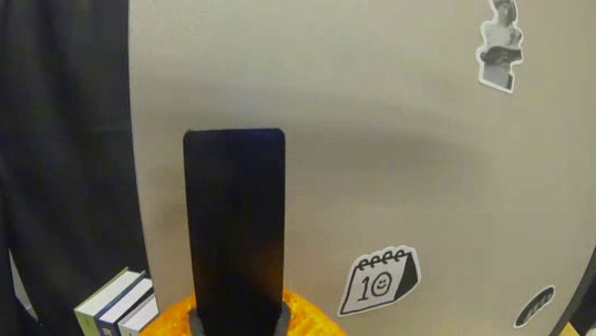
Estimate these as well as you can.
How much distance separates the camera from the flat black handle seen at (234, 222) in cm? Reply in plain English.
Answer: The photo places the flat black handle seen at (234, 222) at a depth of 10.9 cm.
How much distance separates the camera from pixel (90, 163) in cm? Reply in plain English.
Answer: The photo places pixel (90, 163) at a depth of 54.9 cm.
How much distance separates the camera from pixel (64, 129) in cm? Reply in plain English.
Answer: The photo places pixel (64, 129) at a depth of 53.7 cm.
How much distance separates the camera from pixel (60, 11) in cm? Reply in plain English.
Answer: The photo places pixel (60, 11) at a depth of 49.1 cm.
